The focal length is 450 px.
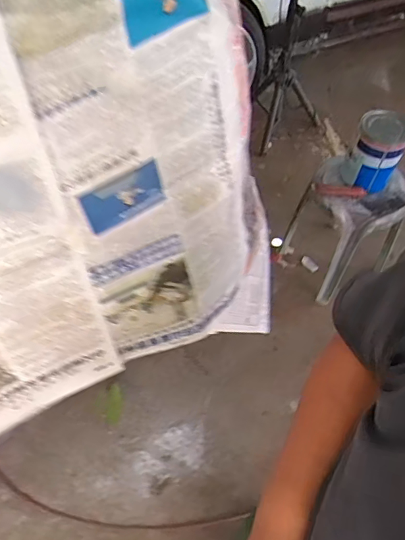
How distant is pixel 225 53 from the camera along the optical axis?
503mm

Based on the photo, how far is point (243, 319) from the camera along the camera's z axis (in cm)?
83.7

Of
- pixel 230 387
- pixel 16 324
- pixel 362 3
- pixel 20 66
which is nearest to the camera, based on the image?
pixel 20 66

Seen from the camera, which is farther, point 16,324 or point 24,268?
point 16,324

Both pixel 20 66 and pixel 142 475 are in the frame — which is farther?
pixel 142 475

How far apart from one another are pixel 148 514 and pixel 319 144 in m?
2.042

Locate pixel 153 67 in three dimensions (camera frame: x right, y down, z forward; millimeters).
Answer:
(-48, -197, 454)

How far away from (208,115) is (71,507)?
1307 millimetres

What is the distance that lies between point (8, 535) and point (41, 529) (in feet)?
0.317

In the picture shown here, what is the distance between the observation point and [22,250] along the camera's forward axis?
501 mm

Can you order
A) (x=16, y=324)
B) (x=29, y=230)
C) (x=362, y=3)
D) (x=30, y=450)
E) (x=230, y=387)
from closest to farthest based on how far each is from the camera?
(x=29, y=230) < (x=16, y=324) < (x=30, y=450) < (x=230, y=387) < (x=362, y=3)

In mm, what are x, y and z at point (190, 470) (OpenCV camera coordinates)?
(-39, 656, 1456)

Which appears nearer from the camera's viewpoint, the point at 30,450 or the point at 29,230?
the point at 29,230

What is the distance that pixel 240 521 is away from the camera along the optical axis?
1.313 meters

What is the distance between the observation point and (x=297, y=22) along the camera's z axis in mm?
2036

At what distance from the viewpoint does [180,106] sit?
0.499m

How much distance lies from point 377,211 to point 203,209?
111.2 centimetres

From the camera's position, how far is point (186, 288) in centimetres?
66.3

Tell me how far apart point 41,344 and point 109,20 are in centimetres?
41.4

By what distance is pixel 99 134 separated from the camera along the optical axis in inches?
18.31

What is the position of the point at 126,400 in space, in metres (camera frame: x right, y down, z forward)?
(-0.268, 0.457, 1.570)

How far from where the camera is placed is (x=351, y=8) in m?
2.380

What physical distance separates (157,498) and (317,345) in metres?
0.821
